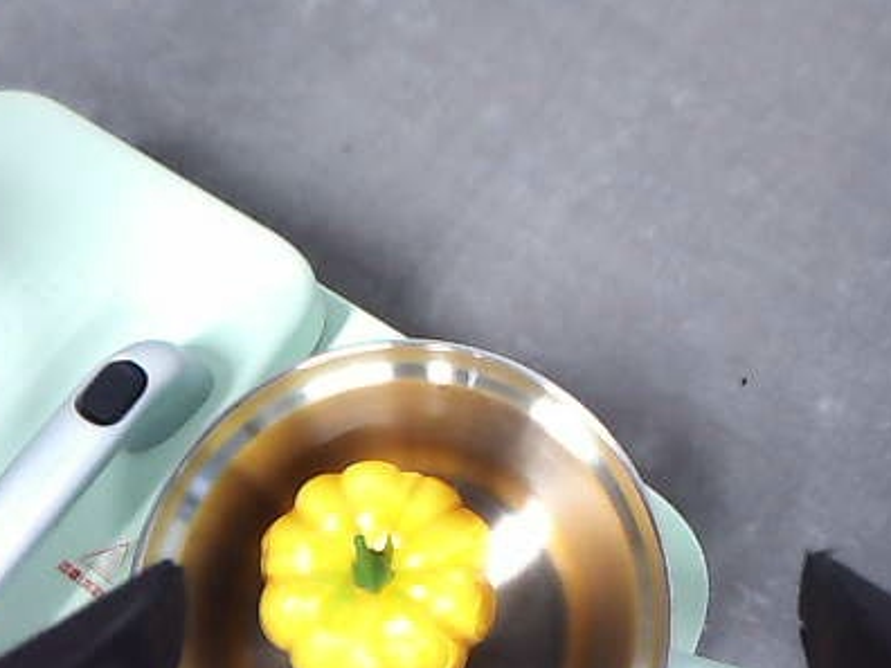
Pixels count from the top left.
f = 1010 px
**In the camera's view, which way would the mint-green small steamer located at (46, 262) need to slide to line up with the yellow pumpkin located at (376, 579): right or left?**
right

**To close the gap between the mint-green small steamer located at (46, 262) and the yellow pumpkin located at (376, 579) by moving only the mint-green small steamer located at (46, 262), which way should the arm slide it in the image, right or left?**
right

